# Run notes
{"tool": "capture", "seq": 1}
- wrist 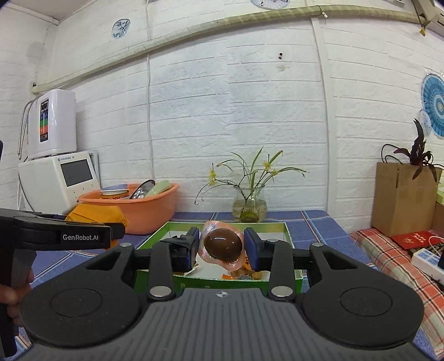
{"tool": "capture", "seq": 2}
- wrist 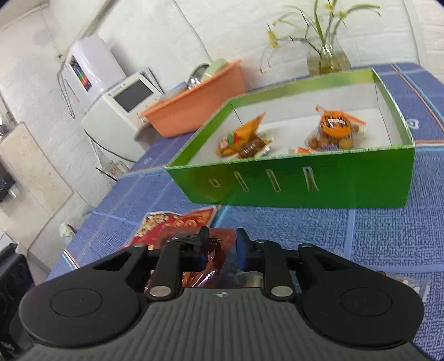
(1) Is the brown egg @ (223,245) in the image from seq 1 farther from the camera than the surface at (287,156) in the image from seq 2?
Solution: no
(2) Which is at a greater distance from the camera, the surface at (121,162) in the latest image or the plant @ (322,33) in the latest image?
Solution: the surface at (121,162) in the latest image
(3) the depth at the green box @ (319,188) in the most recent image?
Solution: ~17cm
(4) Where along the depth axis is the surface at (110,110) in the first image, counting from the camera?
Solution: ~76cm
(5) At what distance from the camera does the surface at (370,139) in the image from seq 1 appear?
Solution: ~61cm
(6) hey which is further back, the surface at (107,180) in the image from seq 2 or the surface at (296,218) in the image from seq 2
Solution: the surface at (107,180) in the image from seq 2
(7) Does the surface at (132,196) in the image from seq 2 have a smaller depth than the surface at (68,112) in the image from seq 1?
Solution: yes
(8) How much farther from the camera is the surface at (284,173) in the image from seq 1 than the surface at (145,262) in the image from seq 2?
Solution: 62cm
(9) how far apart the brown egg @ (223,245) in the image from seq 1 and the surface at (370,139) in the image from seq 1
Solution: ~75cm
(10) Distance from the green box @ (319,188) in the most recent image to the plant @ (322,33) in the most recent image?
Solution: ~37cm
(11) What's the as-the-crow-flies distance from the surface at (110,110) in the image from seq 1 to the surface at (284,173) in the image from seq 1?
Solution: ~75cm
